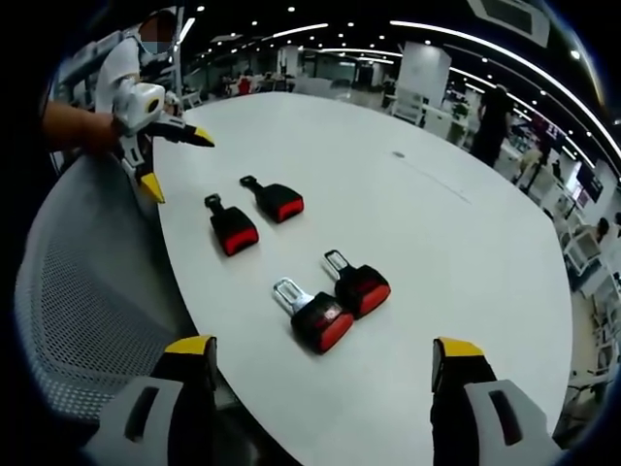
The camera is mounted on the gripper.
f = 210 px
**In terms of depth, which comes first from the camera: the point at [416, 109] or the point at [324, 369]?**
the point at [324, 369]

**Is the point at [367, 410] nearer to the camera than the point at [384, 204], or the other way round?**
the point at [367, 410]

**For my depth test, please say which of the point at [253, 402] and the point at [261, 141] is the farther object.**
the point at [261, 141]

**Tell me the distance between the point at [253, 402] and the point at [416, 109].**
around 356.4 cm

**Are the camera and the point at [414, 215] separated by more than 10 cm? Write 1 for yes and 0 for no.**
1

**How far from the point at [384, 204] is the point at [324, 369]?**
around 29.6 cm

